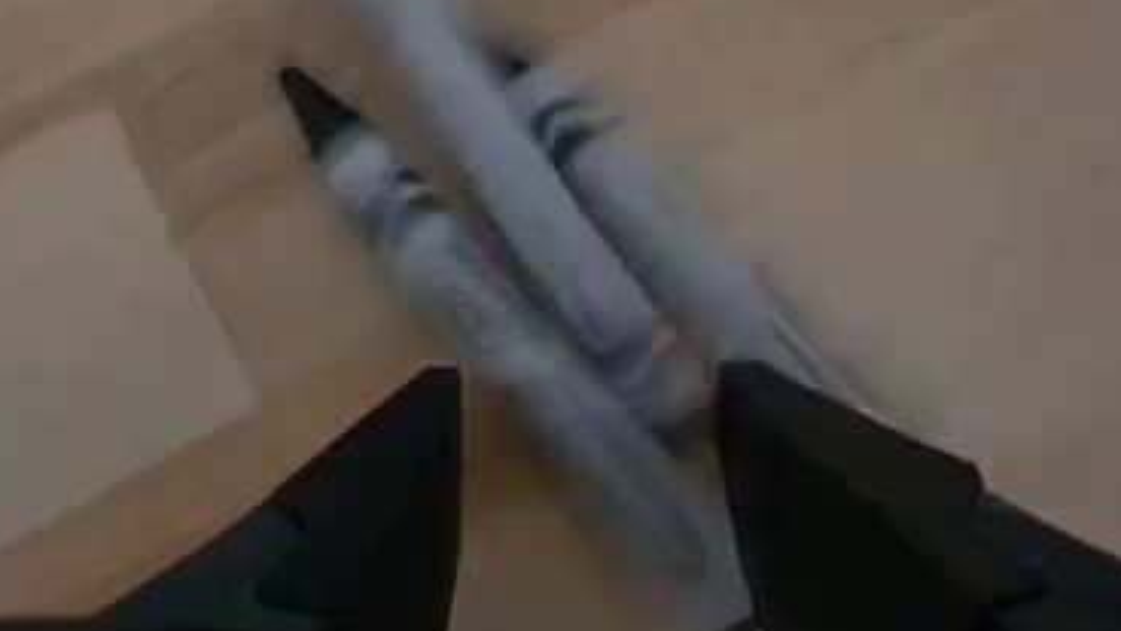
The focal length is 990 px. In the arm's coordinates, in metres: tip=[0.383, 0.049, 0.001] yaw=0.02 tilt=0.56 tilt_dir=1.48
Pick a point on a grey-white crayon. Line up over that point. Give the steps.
Grey-white crayon: at (659, 519)
Spot straight below the gripper: (598, 408)
Gap right in the picture ≈ 0.007 m
Gap up in the picture ≈ -0.012 m
Picture right, in the arm's axes = (cos(yaw), sin(yaw)) = (cos(0.02), sin(0.02)) = (1.000, 0.020)
Picture up, in the arm's axes = (-sin(yaw), cos(yaw)) = (-0.020, 1.000)
Move = gap right × picture right + gap up × picture up = 0.007 × (1.000, 0.020) + (-0.012) × (-0.020, 1.000) = (0.007, -0.012) m
New position = tip + move = (0.383, 0.049) + (0.007, -0.012) = (0.390, 0.037) m
Distance to move = √(0.007² + (-0.012)²) = 0.014 m
Lined up to begin with (within 0.02 m)? 0.014 < 0.02, so yes
